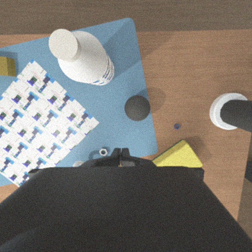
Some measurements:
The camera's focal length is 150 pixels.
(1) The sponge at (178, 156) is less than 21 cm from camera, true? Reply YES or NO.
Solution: NO
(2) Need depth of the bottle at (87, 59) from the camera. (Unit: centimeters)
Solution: It's 19.2 cm away.
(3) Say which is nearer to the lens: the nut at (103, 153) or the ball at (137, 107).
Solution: Closer: the ball
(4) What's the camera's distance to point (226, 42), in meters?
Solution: 0.332 m from the camera.
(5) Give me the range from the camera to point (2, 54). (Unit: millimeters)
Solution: Roughly 353 mm from the viewpoint.
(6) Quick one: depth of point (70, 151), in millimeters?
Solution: Maybe 404 mm.
